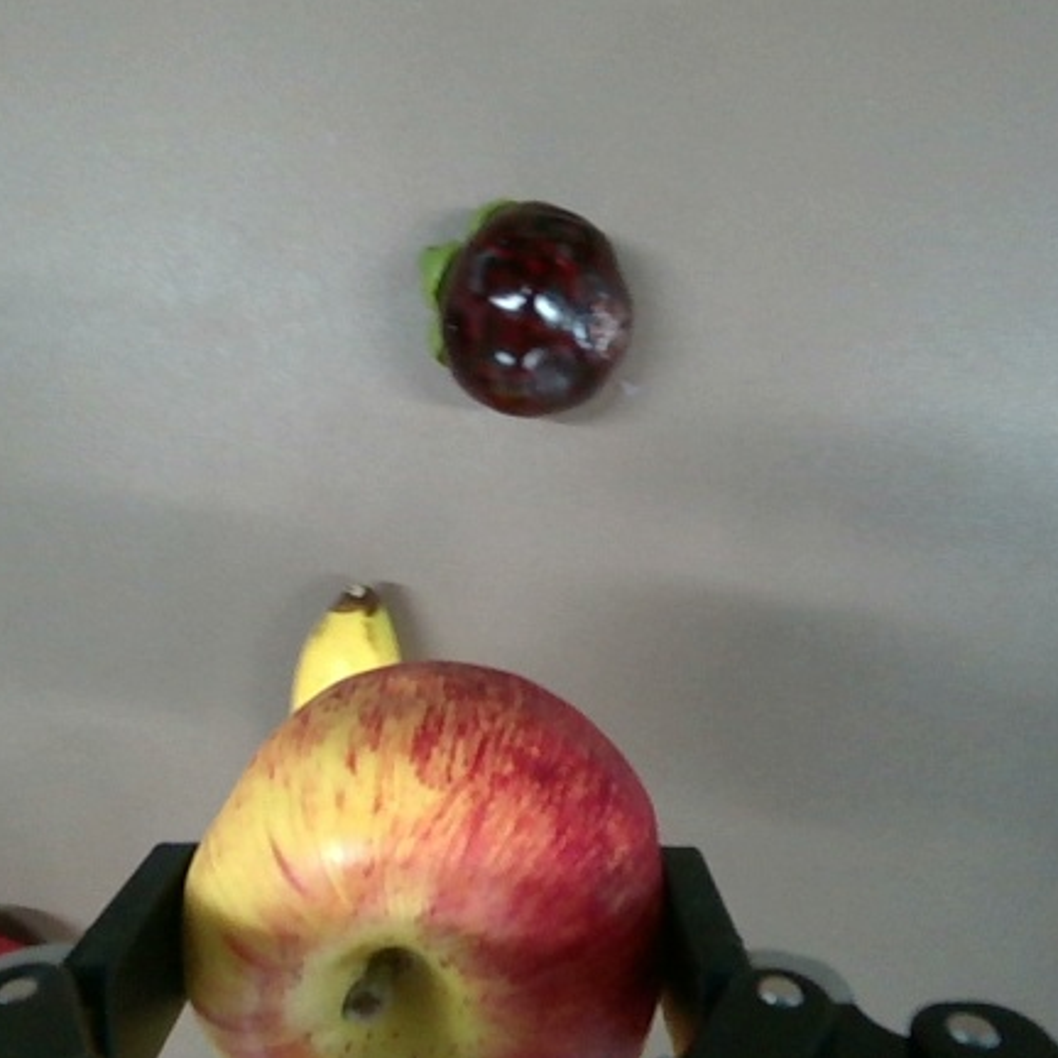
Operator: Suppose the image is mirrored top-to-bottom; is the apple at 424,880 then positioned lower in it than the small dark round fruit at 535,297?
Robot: no
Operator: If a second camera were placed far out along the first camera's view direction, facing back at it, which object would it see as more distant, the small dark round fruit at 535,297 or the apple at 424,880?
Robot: the apple
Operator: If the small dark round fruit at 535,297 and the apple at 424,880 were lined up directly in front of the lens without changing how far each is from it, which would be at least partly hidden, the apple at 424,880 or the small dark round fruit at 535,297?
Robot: the small dark round fruit
